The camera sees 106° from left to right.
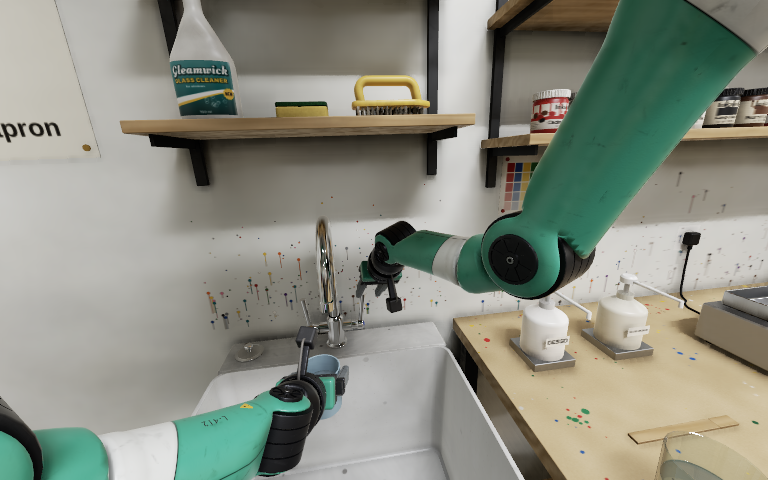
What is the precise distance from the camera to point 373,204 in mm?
739

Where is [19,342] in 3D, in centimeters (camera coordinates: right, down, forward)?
(-88.5, 24.9, 70.5)

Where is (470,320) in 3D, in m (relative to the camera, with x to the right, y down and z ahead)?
(0.252, 0.235, 0.847)

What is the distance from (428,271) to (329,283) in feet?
0.631

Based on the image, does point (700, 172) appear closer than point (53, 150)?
No

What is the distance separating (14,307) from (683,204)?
70.89 inches

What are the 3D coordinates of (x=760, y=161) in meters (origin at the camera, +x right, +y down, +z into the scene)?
(1.132, -0.236, 0.873)

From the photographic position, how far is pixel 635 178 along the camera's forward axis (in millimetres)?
214

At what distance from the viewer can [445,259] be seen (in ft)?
1.207

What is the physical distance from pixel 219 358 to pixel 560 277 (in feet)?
2.815

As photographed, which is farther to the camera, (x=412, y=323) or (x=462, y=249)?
(x=412, y=323)

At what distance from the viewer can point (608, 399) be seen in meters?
0.563

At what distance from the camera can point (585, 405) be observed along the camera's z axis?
1.810ft

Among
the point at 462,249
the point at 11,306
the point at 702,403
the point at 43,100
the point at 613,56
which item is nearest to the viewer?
the point at 613,56

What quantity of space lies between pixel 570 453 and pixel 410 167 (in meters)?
0.630

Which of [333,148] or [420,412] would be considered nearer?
[333,148]

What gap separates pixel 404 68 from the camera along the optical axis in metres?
0.665

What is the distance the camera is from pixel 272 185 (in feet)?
2.269

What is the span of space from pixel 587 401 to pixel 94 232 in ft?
3.641

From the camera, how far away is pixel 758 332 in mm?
613

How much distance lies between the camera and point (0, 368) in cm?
71.5

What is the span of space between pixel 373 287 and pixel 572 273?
582 millimetres

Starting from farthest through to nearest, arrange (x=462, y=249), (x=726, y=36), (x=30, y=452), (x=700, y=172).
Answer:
(x=700, y=172) > (x=462, y=249) > (x=726, y=36) > (x=30, y=452)
